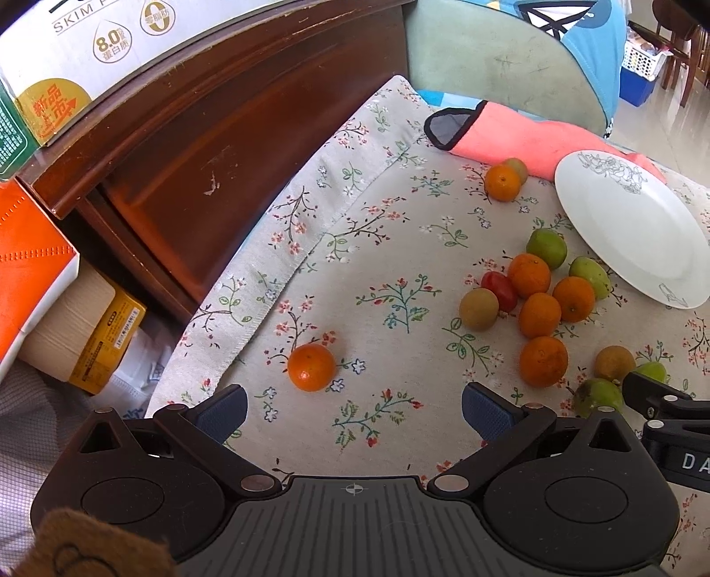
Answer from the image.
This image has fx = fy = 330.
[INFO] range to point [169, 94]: 14 centimeters
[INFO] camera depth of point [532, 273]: 20 centimeters
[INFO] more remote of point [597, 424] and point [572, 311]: Point [572, 311]
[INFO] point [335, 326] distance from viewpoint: 23 centimeters
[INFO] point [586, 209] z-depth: 24 centimeters
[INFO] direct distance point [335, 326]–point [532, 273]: 14 centimeters
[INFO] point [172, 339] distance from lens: 41 centimeters
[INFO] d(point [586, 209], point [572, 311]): 13 centimeters
